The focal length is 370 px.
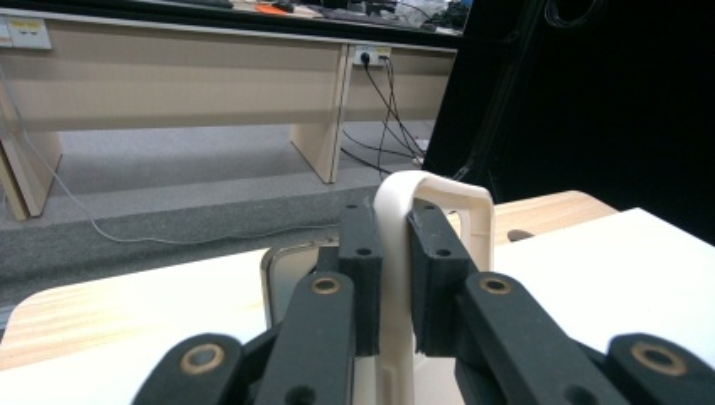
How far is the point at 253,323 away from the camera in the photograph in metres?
0.301

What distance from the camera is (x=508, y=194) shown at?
1.456 metres

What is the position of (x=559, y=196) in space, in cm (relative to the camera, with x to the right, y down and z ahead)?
(34.7, -1.1, 62.6)

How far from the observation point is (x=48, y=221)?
4.460 feet

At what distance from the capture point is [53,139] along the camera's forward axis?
64.80 inches

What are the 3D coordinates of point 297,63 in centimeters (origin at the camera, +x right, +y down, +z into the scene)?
(-23.7, -55.6, 145.4)

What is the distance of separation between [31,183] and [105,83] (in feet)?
1.582

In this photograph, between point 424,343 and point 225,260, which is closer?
point 424,343

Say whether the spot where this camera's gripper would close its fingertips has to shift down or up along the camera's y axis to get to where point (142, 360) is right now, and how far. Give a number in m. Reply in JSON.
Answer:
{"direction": "down", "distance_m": 0.105}

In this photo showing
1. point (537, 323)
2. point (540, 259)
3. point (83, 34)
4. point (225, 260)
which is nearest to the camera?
point (537, 323)

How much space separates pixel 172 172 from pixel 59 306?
159.8 centimetres

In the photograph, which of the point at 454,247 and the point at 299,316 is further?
the point at 454,247

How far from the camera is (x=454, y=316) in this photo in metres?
0.080

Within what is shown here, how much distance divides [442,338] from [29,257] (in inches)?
62.58

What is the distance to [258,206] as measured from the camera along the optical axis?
1.615 meters

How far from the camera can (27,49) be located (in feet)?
3.694

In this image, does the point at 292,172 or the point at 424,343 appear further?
the point at 292,172

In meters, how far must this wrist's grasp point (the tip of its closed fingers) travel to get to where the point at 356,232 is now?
0.026

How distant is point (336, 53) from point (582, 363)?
1.572 m

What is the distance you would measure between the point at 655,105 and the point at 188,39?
146.7cm

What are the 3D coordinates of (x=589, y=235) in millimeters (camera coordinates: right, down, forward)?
(312, 44, 489)

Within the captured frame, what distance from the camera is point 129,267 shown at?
1.233 m

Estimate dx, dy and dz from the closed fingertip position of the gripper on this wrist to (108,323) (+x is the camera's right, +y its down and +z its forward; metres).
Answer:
(-0.217, 0.093, 0.189)

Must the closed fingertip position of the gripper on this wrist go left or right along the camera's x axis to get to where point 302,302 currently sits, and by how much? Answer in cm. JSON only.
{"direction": "left", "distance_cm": 1.9}

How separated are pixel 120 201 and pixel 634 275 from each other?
171.1 centimetres

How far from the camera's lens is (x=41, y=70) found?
1166 millimetres

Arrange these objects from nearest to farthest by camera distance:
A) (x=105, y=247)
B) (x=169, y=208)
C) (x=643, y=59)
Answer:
(x=643, y=59) < (x=105, y=247) < (x=169, y=208)
